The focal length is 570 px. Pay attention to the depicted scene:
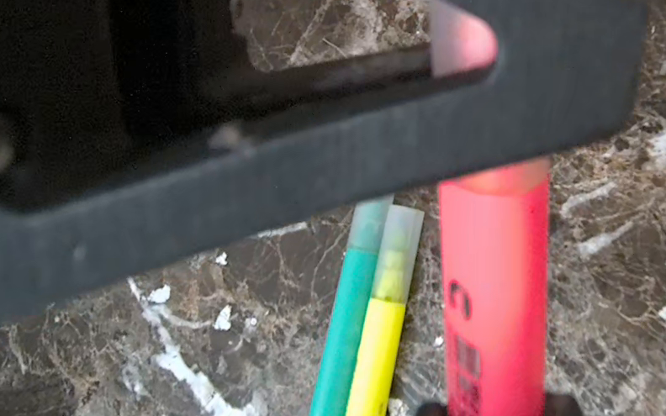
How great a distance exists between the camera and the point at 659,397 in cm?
18.7

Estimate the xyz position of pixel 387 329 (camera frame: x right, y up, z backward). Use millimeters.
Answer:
(23, -43, -234)

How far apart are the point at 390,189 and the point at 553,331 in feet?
0.572

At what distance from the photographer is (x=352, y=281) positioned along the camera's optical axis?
0.795ft

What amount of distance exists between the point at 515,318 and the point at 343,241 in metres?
0.184

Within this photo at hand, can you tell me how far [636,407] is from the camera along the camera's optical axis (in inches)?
7.51

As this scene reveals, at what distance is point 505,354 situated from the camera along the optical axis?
0.081 m

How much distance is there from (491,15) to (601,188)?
0.587ft

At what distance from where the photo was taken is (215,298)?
294 millimetres

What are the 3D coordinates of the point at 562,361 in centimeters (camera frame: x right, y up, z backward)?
(8.5, -5.4, -20.6)

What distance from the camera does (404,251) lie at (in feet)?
0.778

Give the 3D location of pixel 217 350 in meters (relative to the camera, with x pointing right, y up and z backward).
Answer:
(-0.046, -0.057, -0.289)

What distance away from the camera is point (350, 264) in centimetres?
24.4

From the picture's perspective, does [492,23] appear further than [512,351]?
No

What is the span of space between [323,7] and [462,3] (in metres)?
0.251

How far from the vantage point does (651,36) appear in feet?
0.660

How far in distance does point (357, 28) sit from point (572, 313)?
0.522 ft

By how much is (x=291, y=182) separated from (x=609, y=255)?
0.179 meters

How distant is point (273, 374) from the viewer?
0.272 metres
